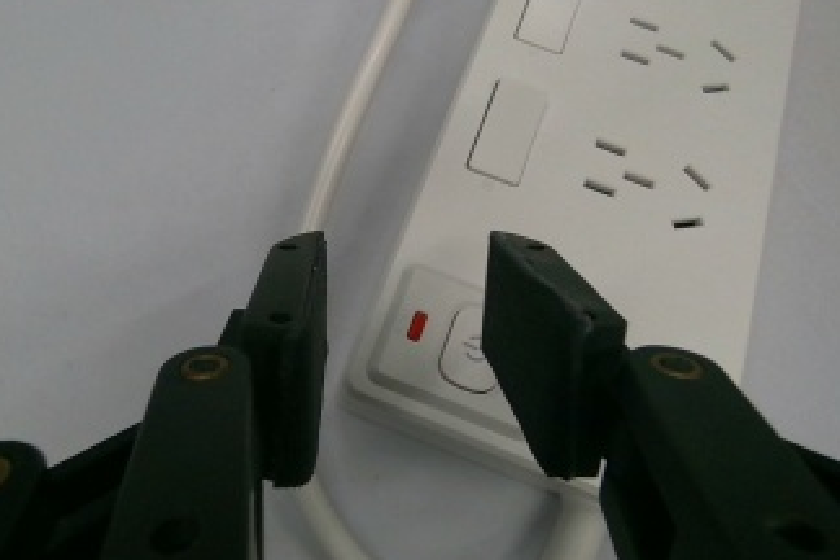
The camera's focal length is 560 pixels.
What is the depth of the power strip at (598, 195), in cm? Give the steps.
Physical size: about 8.3 cm
Edges: (441, 133), (759, 260)
Apparent size = sqrt((759 - 441)^2 + (260 - 133)^2) = 342 px
Distance from the camera = focal length * physical size / apparent size = 560 * 8.3 / 342 = 13.6 cm
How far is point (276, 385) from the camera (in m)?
0.08
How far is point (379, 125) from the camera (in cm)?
17.0
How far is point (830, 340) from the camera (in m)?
0.16
